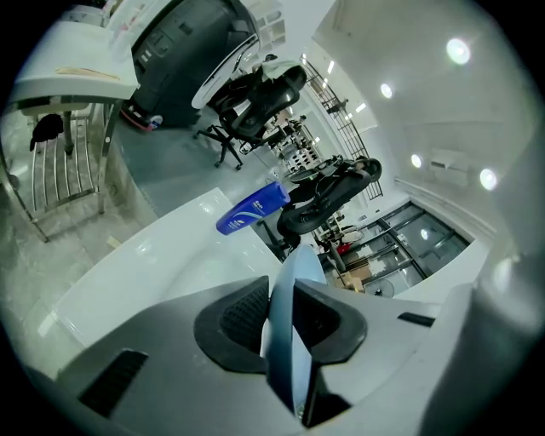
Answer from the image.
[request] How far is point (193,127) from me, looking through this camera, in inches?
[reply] Approximately 42.6 in.
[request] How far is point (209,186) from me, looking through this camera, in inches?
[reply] Approximately 39.8 in.
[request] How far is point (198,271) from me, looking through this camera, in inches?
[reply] Approximately 8.3 in.
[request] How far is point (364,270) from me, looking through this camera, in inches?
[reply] Approximately 141.4 in.
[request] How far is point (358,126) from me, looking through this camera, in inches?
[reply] Approximately 167.3 in.
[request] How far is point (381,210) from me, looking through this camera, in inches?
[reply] Approximately 182.6 in.
